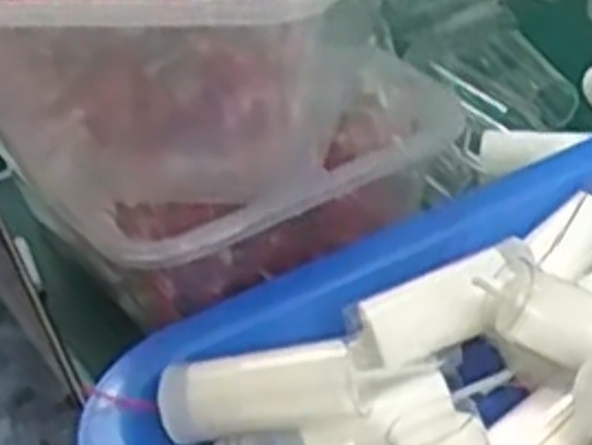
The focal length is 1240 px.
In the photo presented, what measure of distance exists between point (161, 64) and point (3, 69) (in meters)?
0.042

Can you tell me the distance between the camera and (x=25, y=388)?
36.6 centimetres

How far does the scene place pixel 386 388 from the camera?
0.320m

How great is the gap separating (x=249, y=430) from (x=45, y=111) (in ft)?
0.367

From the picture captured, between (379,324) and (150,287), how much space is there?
99 mm

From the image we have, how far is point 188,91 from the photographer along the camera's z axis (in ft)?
1.127

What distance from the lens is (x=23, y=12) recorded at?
1.088 feet

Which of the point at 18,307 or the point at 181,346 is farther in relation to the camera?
the point at 18,307

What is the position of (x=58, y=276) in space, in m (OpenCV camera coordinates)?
(-0.083, 0.019, 0.435)

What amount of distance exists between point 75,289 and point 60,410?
84mm

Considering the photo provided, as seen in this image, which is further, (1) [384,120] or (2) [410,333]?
(1) [384,120]

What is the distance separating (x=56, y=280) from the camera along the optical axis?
43.3 cm

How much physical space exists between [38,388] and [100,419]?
4.8 centimetres

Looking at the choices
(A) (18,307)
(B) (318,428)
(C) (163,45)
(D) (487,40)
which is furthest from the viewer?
(D) (487,40)

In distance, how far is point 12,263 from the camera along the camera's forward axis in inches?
16.34

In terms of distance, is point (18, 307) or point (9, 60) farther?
point (18, 307)

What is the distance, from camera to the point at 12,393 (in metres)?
0.367

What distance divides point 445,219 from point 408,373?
6.0cm

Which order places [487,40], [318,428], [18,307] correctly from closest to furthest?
1. [318,428]
2. [18,307]
3. [487,40]

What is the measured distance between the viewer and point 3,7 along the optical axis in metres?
0.326

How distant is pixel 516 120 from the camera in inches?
17.90

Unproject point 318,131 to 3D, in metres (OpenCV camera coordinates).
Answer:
(0.006, -0.025, 0.337)

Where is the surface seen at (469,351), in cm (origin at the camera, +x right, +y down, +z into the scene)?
(4.8, 3.5, 33.7)
